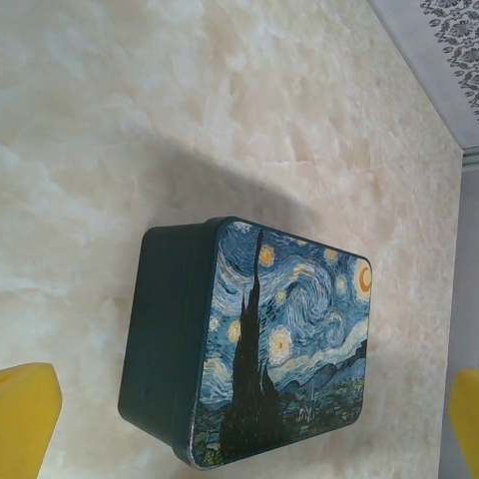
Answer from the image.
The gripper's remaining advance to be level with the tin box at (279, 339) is 0.116 metres.
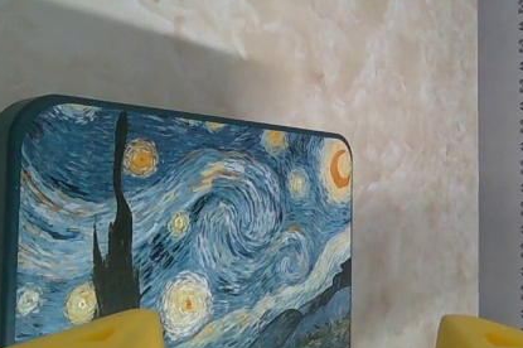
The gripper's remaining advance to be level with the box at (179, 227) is 0.077 metres.
